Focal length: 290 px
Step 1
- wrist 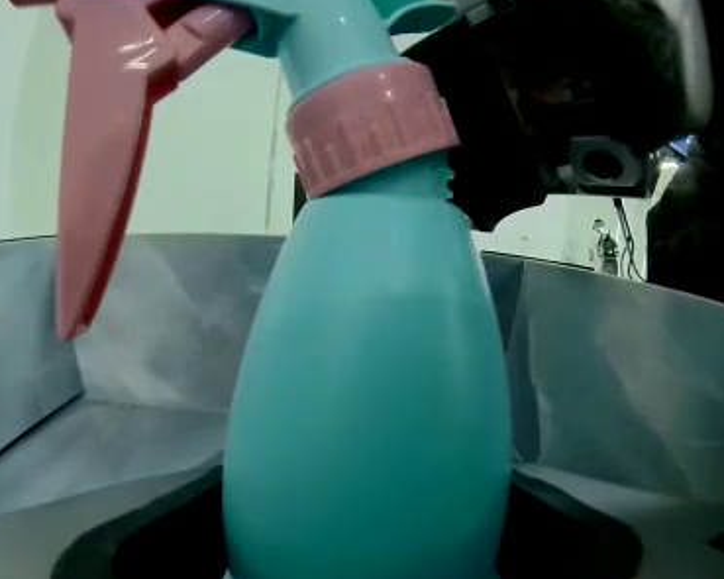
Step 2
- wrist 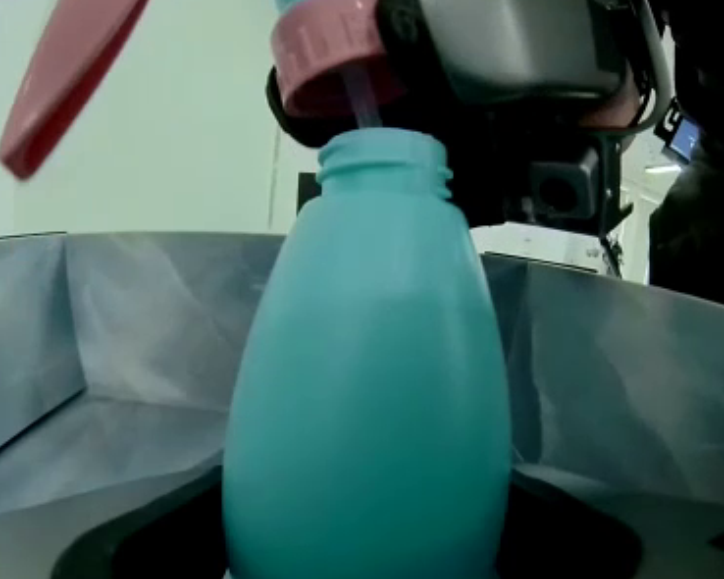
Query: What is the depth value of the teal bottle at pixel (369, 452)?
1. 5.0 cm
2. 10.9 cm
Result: 1. 5.0 cm
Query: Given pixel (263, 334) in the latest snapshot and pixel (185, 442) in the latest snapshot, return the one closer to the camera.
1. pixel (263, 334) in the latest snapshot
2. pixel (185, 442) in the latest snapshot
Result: 1. pixel (263, 334) in the latest snapshot
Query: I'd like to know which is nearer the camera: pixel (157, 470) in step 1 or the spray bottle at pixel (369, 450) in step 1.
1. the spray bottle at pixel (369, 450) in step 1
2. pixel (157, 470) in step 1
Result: 1. the spray bottle at pixel (369, 450) in step 1
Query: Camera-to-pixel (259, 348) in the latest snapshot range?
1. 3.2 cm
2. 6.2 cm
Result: 2. 6.2 cm
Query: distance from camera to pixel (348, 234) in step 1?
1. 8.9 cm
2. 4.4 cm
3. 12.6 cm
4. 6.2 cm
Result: 4. 6.2 cm
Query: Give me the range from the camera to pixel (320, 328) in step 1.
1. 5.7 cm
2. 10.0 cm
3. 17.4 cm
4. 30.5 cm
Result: 1. 5.7 cm
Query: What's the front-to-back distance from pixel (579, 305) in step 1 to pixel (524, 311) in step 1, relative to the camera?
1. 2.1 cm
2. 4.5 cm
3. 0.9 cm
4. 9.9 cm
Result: 2. 4.5 cm
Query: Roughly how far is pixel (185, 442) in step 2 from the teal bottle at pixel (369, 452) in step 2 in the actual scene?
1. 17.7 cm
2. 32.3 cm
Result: 1. 17.7 cm
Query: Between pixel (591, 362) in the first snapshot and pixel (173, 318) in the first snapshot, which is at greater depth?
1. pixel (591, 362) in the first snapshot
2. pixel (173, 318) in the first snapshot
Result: 2. pixel (173, 318) in the first snapshot
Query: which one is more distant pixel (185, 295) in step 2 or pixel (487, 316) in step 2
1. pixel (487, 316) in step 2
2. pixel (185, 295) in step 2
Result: 2. pixel (185, 295) in step 2
